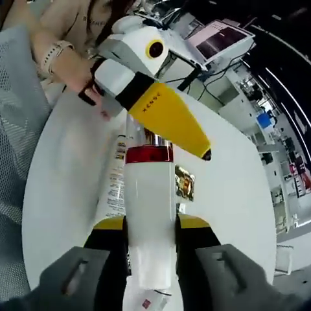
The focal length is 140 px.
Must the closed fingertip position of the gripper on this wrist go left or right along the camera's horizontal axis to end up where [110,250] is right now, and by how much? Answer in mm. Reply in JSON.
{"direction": "left", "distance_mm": 33}

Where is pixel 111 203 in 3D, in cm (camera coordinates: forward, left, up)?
(16.3, 5.6, -6.3)

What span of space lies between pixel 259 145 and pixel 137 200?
2276 mm

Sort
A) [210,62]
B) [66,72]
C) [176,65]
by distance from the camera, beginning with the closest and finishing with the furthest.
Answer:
[66,72]
[210,62]
[176,65]

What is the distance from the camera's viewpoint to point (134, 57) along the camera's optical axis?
12.1 centimetres

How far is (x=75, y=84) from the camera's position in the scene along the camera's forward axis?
139 millimetres

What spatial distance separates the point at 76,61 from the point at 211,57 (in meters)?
0.424

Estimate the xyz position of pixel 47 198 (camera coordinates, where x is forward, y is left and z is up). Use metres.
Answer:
(0.132, 0.142, -0.056)

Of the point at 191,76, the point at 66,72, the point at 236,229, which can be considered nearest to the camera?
the point at 66,72

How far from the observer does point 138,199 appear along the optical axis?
3.42 inches

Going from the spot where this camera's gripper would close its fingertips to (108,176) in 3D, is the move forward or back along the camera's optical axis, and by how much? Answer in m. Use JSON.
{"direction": "forward", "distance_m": 0.049}

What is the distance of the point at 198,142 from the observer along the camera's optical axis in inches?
2.63

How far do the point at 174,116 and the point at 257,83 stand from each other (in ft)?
18.027

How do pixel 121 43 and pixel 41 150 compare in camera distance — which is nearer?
pixel 121 43

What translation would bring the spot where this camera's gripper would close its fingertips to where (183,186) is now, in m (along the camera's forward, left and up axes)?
(0.135, -0.046, -0.007)

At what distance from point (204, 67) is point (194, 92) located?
244.0cm

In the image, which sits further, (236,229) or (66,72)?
(236,229)

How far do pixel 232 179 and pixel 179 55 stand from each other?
17.19 inches

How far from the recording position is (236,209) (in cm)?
34.2

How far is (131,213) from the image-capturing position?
0.284 ft

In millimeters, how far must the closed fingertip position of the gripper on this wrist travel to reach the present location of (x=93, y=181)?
112

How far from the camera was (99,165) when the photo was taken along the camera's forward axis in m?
0.196

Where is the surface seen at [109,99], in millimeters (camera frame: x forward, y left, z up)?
(152, 56, 69)

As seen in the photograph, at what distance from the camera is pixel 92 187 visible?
17.5 cm

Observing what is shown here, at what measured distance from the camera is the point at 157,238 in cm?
8.2

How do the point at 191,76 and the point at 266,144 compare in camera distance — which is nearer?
the point at 191,76

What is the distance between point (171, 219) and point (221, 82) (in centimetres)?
369.2
